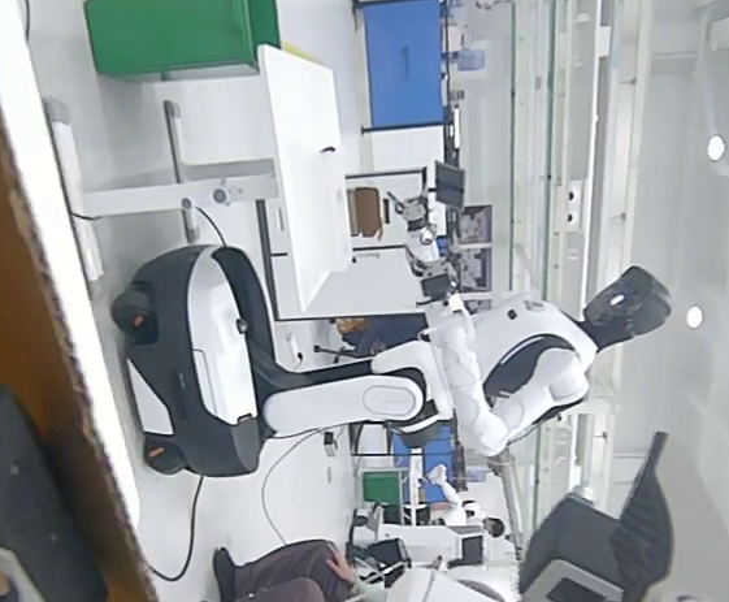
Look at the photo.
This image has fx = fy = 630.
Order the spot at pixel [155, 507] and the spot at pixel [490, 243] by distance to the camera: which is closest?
The spot at pixel [155, 507] is closer to the camera.
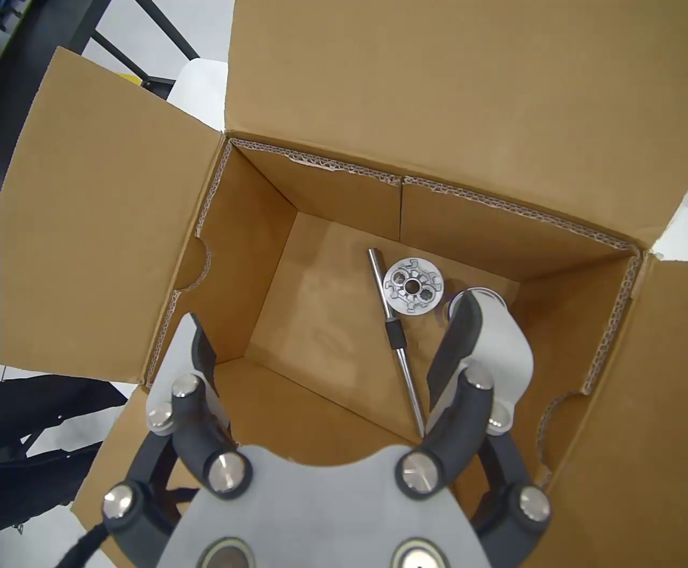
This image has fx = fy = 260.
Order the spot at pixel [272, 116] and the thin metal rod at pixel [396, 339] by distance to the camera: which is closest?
The spot at pixel [272, 116] is closer to the camera.
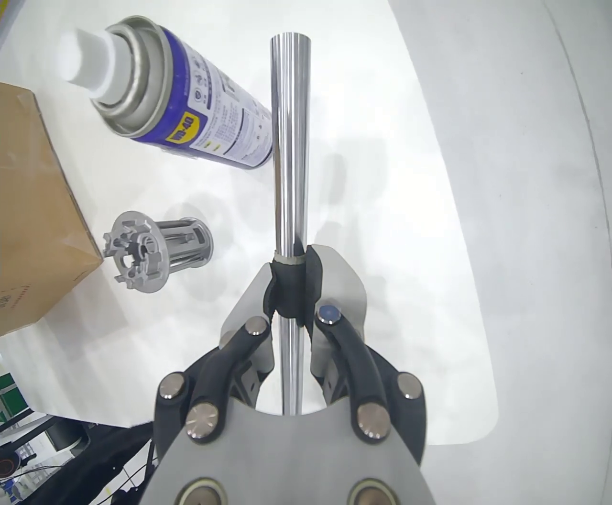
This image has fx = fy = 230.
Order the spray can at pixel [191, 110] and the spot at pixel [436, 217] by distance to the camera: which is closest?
The spray can at pixel [191, 110] is closer to the camera.
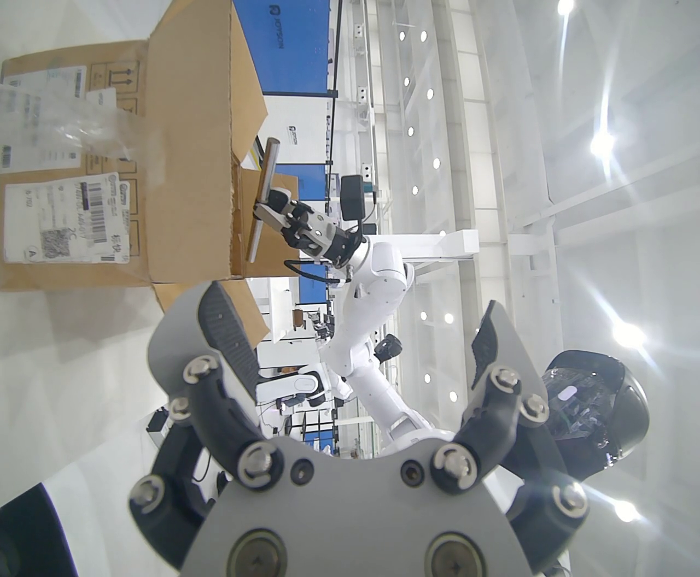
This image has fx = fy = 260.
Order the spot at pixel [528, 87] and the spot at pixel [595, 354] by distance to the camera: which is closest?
The spot at pixel [595, 354] is closer to the camera.
